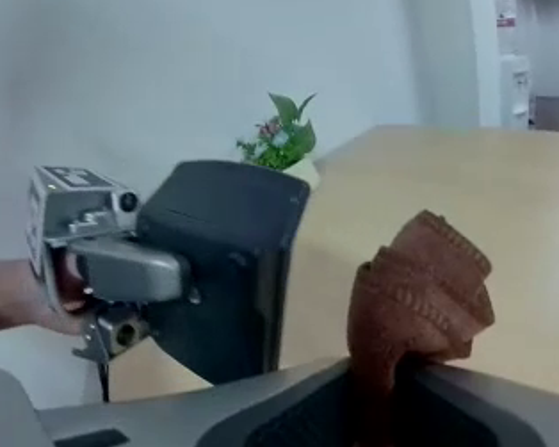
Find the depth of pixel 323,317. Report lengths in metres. ~0.326m.
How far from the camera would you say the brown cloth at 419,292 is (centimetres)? ~8.2cm.
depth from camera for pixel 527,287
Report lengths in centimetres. ~21.0cm.
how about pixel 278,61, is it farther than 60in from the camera Nope.
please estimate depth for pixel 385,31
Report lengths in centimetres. ~83.3cm.
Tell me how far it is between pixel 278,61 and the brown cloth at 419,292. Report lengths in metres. ~0.715m.
